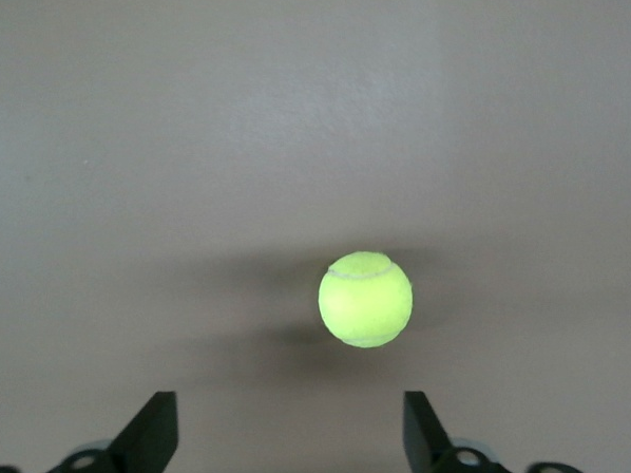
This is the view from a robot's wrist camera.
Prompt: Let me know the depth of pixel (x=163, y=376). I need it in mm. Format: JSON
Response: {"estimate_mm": 327}

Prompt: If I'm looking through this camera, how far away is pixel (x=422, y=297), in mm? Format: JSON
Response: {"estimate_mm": 317}

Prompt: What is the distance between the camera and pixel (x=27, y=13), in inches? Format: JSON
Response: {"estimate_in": 11.4}

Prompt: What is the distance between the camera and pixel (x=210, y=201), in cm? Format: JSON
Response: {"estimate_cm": 30.7}

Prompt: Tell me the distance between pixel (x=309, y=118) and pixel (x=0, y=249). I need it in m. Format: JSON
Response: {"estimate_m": 0.258}

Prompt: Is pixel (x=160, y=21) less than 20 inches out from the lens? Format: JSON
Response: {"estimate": true}

